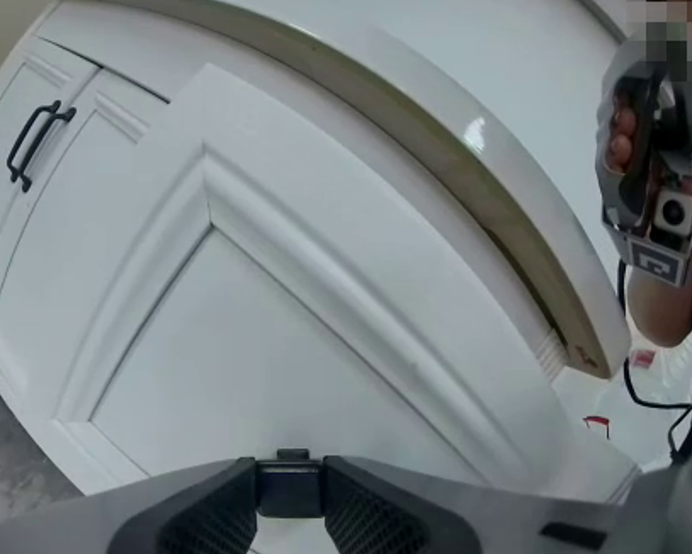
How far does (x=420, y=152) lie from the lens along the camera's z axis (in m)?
0.226

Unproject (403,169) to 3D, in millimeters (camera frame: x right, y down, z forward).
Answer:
(53, -97, 234)

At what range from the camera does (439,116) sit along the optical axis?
0.613 feet

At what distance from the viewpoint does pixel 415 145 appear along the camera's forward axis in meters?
0.223

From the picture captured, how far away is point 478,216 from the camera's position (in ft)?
0.778

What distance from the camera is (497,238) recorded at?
0.781 feet

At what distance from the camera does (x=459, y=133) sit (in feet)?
0.617

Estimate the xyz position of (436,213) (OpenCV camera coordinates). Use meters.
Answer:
(0.081, -0.058, 0.237)

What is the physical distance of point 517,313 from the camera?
0.246 m

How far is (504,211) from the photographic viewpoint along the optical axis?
20.9cm

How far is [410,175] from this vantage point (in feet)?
0.771
